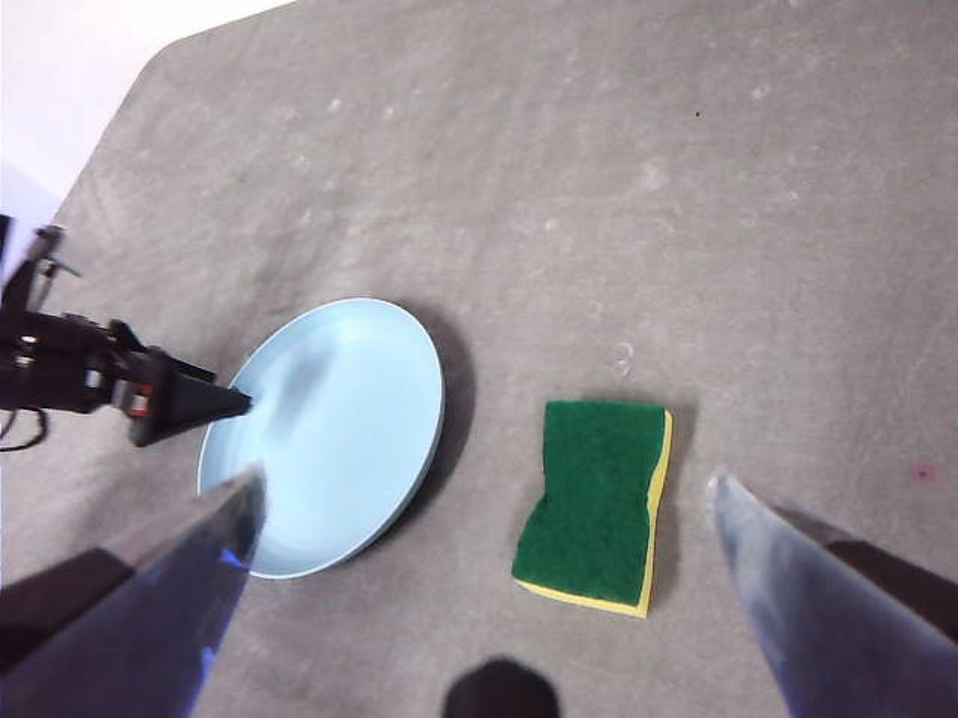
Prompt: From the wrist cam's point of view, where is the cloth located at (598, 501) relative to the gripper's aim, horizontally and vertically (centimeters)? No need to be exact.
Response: It needs 5 cm to the right and 12 cm down.

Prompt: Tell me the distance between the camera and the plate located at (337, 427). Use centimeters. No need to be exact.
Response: I'd say 48 cm.

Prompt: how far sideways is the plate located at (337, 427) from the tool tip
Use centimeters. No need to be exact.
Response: 11 cm to the left, roughly.

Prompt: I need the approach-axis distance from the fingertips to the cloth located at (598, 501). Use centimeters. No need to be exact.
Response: 17 cm ahead.

